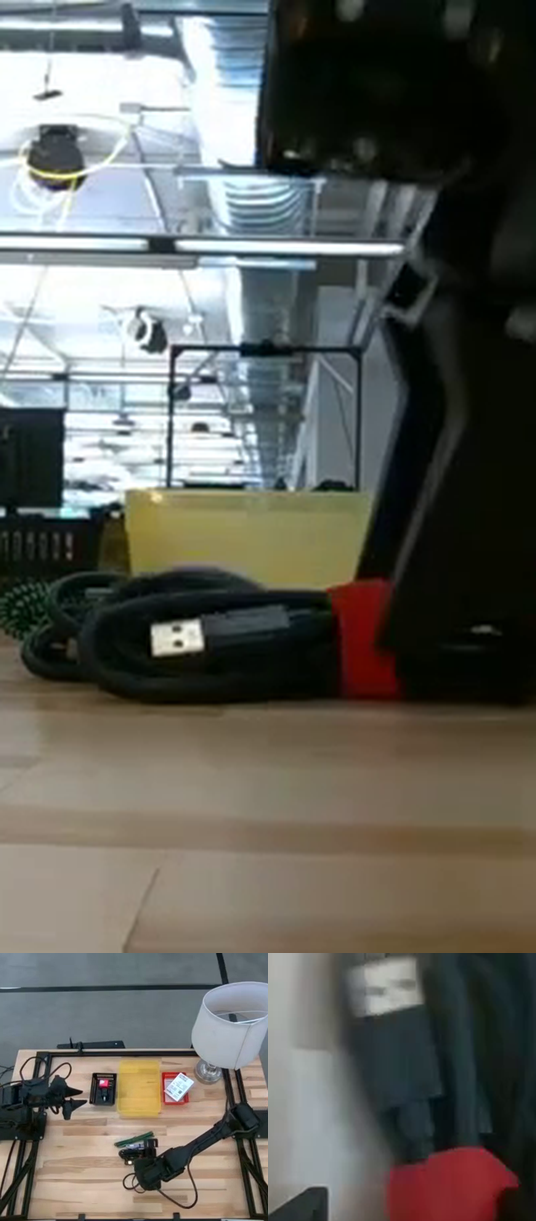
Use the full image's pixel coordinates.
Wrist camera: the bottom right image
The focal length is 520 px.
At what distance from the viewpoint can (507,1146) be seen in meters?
0.112

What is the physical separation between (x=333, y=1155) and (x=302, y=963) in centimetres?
4.7

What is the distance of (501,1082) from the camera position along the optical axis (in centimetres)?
11.5

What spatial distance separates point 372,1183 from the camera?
124mm

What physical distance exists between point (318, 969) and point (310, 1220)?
66 millimetres

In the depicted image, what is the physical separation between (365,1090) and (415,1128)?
23 millimetres

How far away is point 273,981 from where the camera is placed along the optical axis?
0.123 metres

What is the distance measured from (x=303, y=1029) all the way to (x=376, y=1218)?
48 millimetres

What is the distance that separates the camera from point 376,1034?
0.364 feet

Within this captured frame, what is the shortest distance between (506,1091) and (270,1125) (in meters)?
0.053

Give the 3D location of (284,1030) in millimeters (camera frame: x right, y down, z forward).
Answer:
(-28, -13, 122)

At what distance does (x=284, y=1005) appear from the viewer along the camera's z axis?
4.85 inches

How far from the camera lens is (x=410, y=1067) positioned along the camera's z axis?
10.9 cm

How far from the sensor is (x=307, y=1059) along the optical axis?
0.123m

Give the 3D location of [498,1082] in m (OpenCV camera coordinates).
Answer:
(0.021, -0.001, 0.116)

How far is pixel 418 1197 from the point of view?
0.335ft

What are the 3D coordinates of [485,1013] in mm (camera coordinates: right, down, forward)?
(18, -16, 118)
